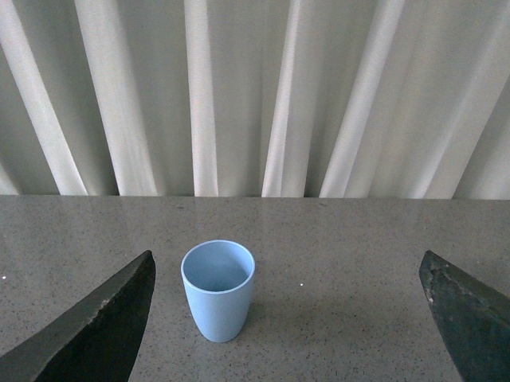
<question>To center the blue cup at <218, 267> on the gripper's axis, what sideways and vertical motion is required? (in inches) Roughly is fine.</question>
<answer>It's 2 in to the left and 8 in down in the gripper's frame.</answer>
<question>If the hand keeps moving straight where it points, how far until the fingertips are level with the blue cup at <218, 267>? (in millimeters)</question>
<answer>Looks like 212 mm.</answer>
